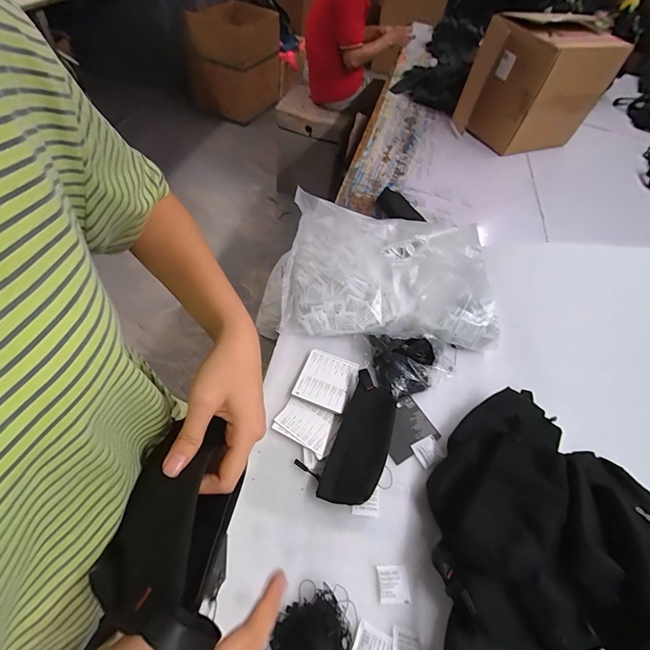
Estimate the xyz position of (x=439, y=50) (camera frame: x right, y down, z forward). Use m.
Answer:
(0.682, -1.627, 2.142)

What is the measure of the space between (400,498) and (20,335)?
20.56 inches

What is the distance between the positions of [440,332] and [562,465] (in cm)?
29.8

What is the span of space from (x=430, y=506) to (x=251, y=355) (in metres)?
0.41

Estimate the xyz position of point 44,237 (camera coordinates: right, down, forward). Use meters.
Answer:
(-0.143, -0.045, 0.185)

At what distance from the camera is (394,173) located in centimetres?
117.4

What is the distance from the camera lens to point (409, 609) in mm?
460

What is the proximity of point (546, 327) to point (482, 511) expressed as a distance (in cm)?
86.0

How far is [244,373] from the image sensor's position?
0.971ft

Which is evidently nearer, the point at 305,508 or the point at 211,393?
the point at 211,393

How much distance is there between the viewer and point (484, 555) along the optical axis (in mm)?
432

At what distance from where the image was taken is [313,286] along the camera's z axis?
70.5 centimetres

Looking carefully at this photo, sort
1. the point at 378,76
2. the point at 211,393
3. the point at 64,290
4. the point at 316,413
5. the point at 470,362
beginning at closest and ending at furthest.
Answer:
1. the point at 64,290
2. the point at 211,393
3. the point at 316,413
4. the point at 470,362
5. the point at 378,76

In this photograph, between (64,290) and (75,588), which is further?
(75,588)

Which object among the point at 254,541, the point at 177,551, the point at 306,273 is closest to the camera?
the point at 177,551

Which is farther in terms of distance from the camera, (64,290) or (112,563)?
(112,563)

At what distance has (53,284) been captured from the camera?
188 millimetres

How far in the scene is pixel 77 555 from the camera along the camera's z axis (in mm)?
227

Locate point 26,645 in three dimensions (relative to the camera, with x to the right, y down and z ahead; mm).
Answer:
(-182, 195, 220)

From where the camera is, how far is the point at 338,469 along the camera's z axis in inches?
21.20

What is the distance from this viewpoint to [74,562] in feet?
0.74

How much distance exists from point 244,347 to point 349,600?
1.195 feet

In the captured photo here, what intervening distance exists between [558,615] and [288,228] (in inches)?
75.85
